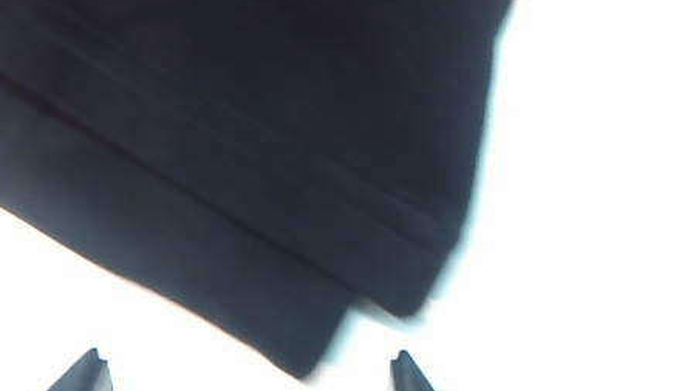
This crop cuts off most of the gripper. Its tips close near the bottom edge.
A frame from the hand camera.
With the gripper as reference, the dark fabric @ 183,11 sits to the left.
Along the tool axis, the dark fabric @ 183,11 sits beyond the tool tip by 0.090 m.
